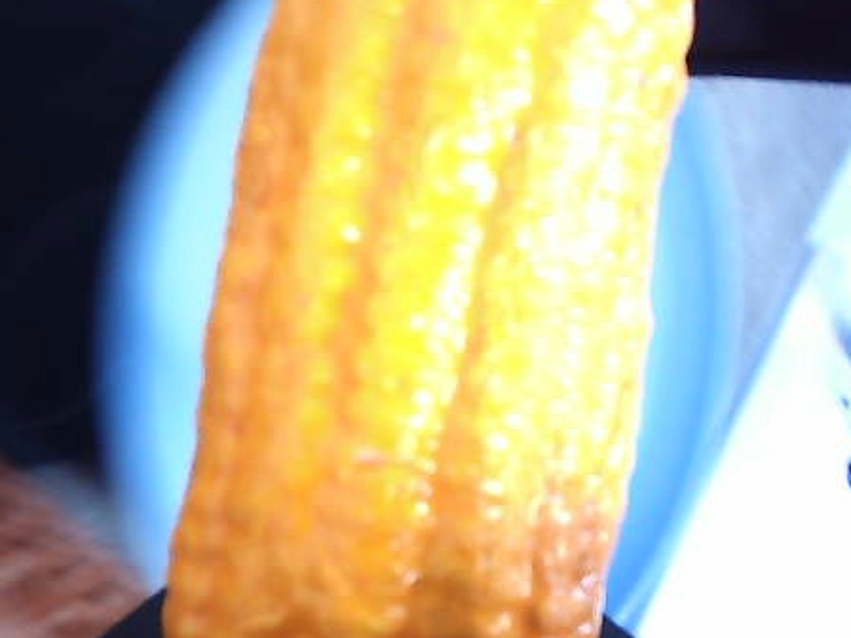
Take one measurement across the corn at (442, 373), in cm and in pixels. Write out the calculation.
Real span ≈ 4.1 cm
Edge pixels: (207, 335), (638, 405)
Span in pixels = sqrt((638 - 207)^2 + (405 - 335)^2) = 437 px
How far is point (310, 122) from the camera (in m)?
0.076
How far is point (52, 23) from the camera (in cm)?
25.6
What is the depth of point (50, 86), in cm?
25.4
